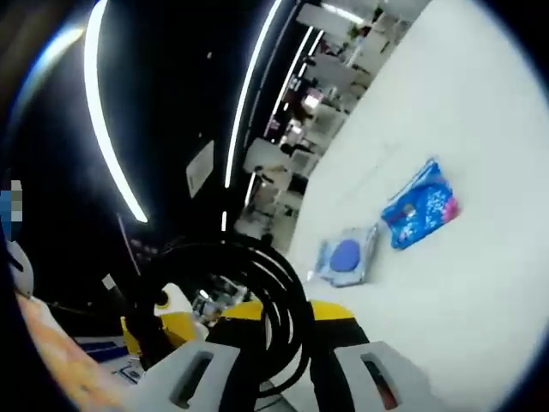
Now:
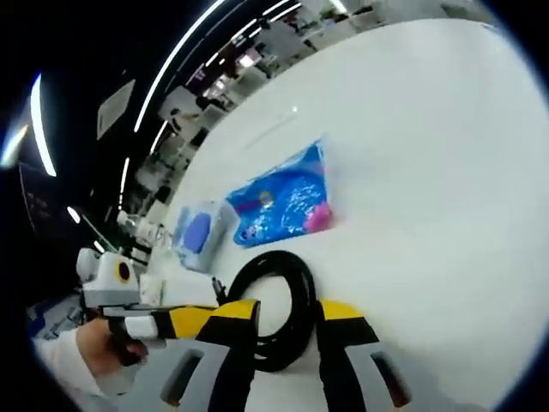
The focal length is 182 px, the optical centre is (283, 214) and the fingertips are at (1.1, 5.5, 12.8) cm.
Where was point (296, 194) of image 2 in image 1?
[430, 200]
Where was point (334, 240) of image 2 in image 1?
[463, 222]
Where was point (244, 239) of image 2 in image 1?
[399, 243]
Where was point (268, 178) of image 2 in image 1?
[408, 193]
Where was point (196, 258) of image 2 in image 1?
[350, 275]
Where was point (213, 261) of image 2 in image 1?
[369, 272]
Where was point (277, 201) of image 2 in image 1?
[418, 208]
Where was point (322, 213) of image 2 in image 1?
[453, 206]
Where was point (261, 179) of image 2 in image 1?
[403, 196]
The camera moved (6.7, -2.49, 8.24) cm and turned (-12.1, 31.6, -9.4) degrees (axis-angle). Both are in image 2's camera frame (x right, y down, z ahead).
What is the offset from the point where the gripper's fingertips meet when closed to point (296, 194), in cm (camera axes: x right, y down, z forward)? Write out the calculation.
Match in image 1: (430, 200)
Lens distortion: too large to triangulate
Depth by eye: about 18.1 cm
Right of the camera = (x - centre x) * depth / focal length = (296 - 283) * 18.1 / 182 = 1.3 cm
Down from the camera = (y - centre y) * depth / focal length = (194 - 214) * 18.1 / 182 = -2.0 cm
From the fingertips = (right, down, depth) - fingertips = (1.3, -2.0, 18.1) - (1.1, 5.5, 12.8) = (0.2, -7.5, 5.3) cm
Between the fingers? no
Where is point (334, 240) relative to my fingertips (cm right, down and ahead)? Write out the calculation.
Match in image 1: (463, 222)
Lens distortion: too large to triangulate
Depth by eye: about 13.9 cm
Right of the camera: about 4.1 cm
Down from the camera: about 2.1 cm
From the fingertips = (right, down, depth) - fingertips = (4.1, 2.1, 13.9) - (1.1, 5.5, 12.8) = (3.0, -3.4, 1.1) cm
Between the fingers? no
